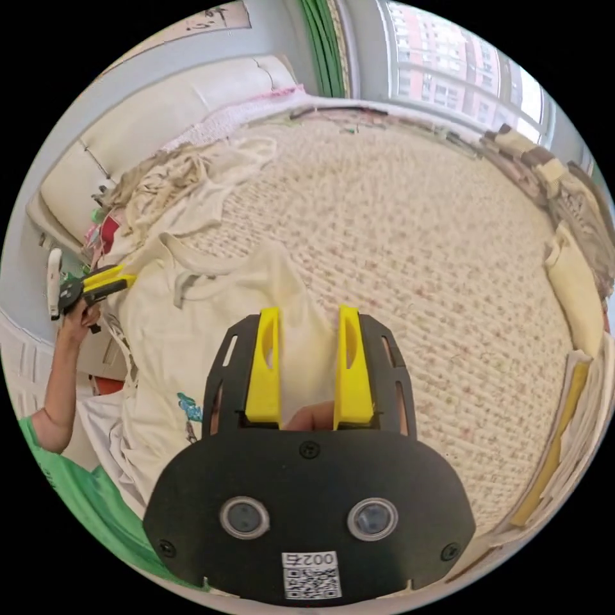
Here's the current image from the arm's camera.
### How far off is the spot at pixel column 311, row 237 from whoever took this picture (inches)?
about 9.3 in

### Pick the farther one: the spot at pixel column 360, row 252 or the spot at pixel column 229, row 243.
the spot at pixel column 229, row 243

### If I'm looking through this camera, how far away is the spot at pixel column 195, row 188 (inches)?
about 11.3 in

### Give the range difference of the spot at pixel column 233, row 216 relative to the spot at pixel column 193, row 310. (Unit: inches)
about 2.7 in

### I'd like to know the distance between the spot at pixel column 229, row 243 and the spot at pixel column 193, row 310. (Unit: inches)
about 4.8 in

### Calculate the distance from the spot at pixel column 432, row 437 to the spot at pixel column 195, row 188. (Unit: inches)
about 22.2 in

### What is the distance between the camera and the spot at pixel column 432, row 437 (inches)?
about 4.9 in

